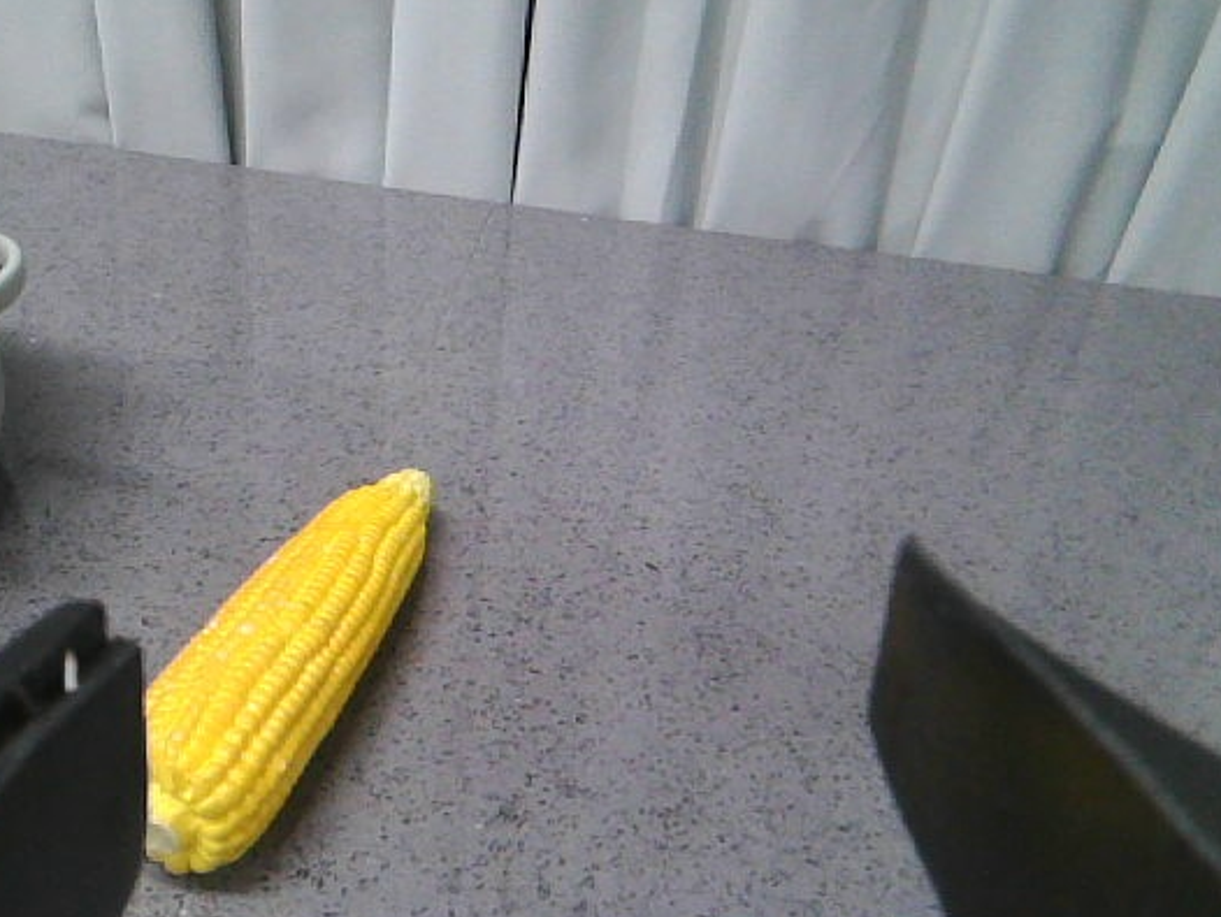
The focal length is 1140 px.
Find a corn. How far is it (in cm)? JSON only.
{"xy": [258, 688], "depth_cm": 33.1}
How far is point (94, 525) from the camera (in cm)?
45.8
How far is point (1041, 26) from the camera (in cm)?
66.5
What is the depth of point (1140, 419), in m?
0.59
